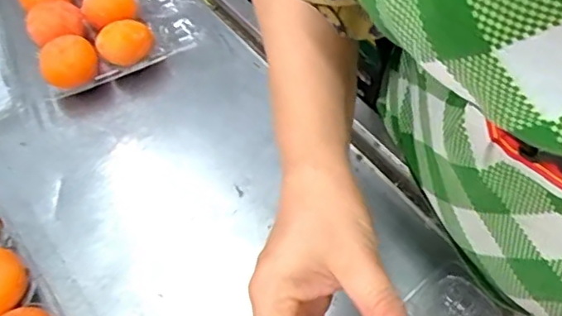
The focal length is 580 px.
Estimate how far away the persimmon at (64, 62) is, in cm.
53.6
